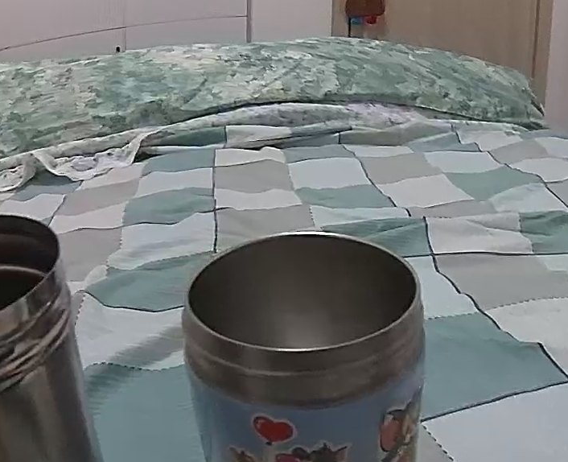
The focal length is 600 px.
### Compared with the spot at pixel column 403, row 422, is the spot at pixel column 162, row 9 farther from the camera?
Yes

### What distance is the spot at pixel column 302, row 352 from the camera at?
162 millimeters

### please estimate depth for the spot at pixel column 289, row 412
167 millimeters

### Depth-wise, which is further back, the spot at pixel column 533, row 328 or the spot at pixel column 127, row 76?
The spot at pixel column 127, row 76

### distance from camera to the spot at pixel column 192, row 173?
808 millimeters

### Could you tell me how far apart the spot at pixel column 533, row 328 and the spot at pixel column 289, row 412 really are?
270 millimeters

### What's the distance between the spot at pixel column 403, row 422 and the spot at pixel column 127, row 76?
972 millimeters

